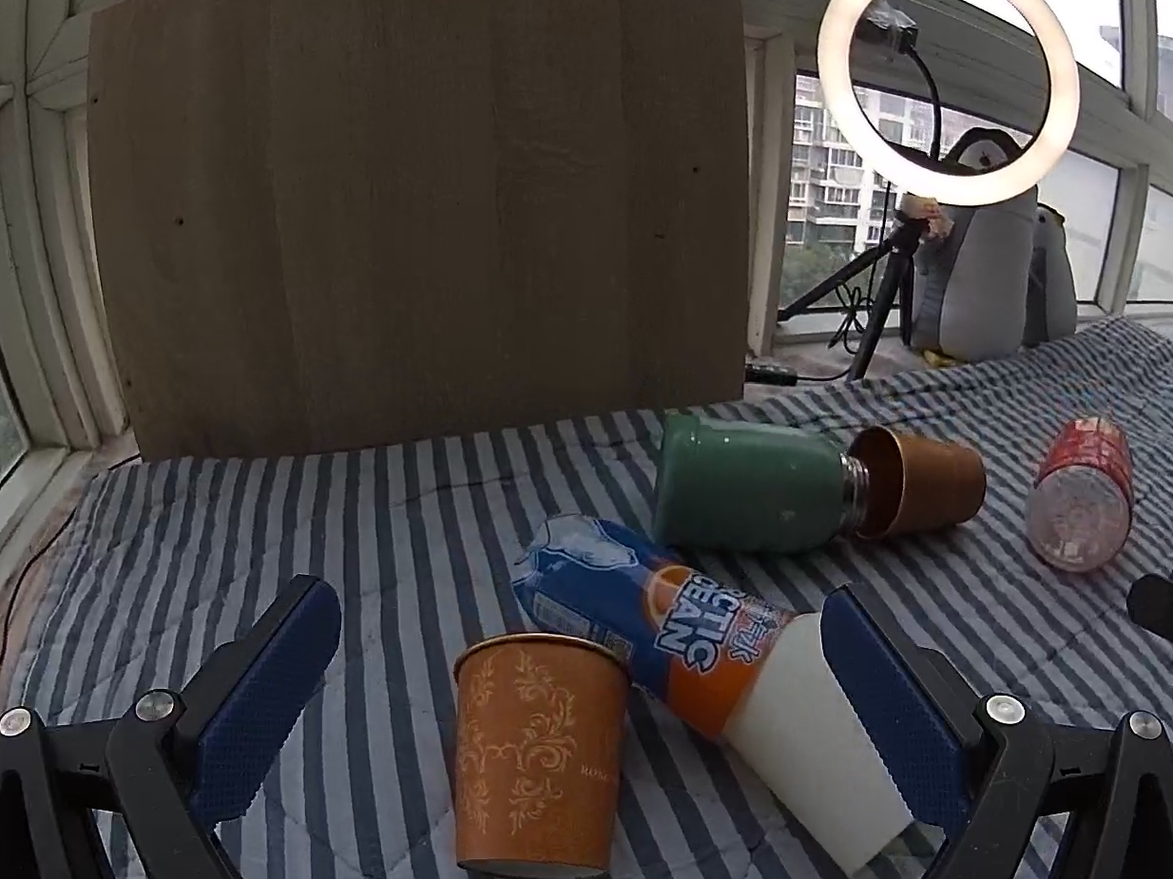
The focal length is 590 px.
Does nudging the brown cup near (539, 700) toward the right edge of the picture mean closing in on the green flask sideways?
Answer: yes
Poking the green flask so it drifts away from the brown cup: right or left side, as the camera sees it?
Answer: left
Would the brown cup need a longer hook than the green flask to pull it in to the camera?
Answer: no
